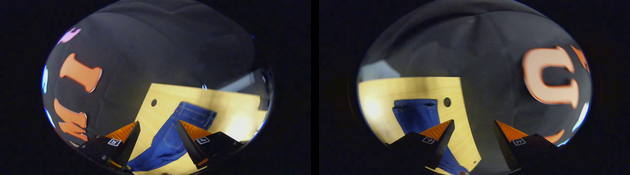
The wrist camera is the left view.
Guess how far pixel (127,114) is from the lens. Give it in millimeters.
591 mm
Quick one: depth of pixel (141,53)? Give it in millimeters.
531 mm
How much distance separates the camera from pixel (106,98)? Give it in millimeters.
467 mm
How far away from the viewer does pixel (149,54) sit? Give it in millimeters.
535 mm
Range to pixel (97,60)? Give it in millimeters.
378 mm
